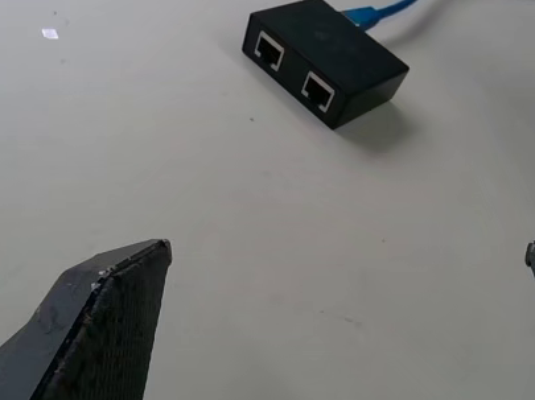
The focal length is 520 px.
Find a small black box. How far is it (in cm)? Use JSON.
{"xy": [312, 50], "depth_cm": 20.5}
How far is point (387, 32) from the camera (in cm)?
27.4
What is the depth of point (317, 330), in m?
0.151
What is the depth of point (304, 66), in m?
0.203
